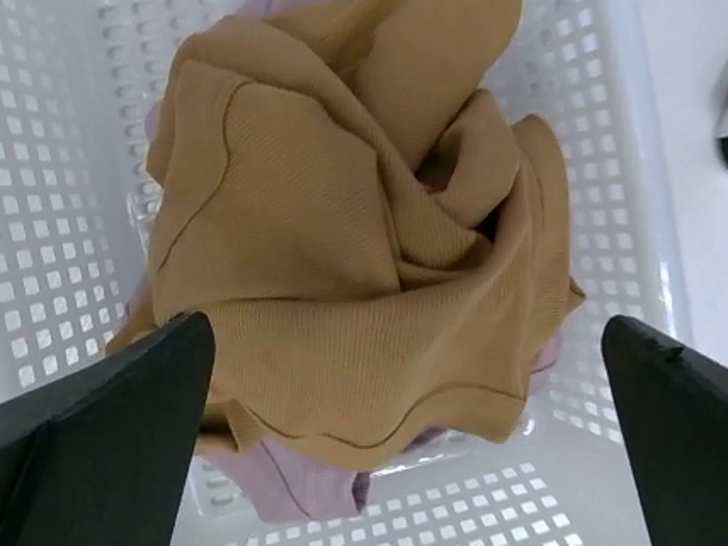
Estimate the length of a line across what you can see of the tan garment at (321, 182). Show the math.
True span ≈ 18.4 cm
Opposite edges: (284, 13), (382, 460)
Span in the image = √((382 − 284)² + (460 − 13)²) = 458 px
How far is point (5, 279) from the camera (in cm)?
23.5
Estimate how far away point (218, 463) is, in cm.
32.2
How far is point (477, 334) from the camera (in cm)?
26.5
